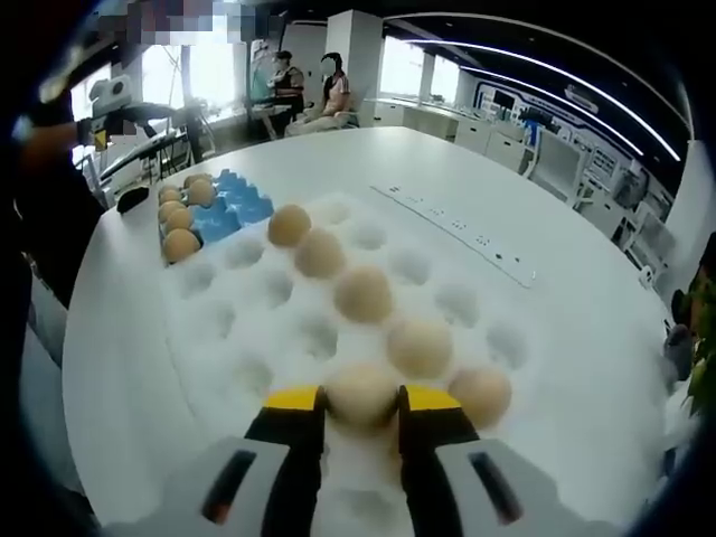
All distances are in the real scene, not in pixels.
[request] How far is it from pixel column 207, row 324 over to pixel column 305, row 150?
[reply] 508 mm
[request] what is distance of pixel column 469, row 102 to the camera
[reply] 4818 mm
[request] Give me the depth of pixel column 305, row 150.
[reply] 514 mm
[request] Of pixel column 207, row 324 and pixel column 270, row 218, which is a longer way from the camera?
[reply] pixel column 270, row 218
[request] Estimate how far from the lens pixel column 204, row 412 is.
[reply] 100 mm
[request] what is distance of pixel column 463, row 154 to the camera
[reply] 630 mm
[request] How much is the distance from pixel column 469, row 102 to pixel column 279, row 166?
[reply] 7184 mm
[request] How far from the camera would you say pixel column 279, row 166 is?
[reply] 429 mm
